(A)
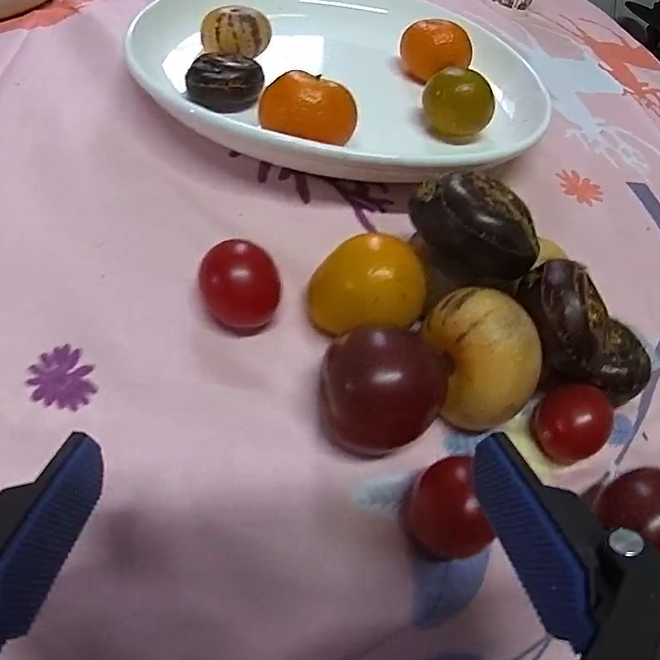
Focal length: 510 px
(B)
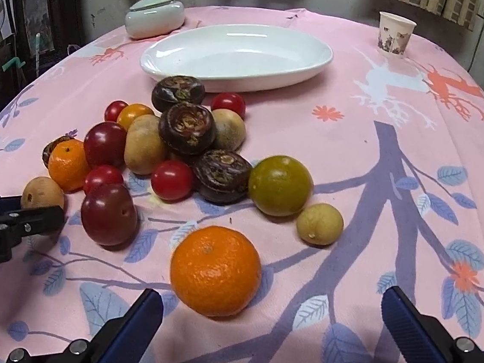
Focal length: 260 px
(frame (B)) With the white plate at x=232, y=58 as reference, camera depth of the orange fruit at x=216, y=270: closer.
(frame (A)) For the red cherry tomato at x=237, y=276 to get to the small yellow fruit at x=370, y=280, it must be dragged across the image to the right.
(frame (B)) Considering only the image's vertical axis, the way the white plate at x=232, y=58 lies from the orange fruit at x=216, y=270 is up.
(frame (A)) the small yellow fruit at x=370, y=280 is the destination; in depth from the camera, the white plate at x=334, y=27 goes closer
